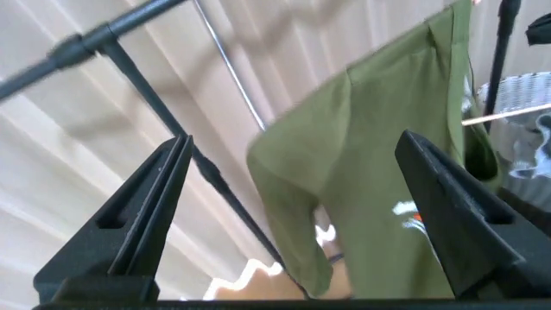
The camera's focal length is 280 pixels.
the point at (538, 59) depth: 116.0 centimetres
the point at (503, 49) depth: 67.5 centimetres
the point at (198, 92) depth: 69.8 centimetres
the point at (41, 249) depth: 76.2 centimetres
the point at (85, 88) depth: 57.8 centimetres
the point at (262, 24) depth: 65.2 centimetres
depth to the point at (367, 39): 78.0 centimetres
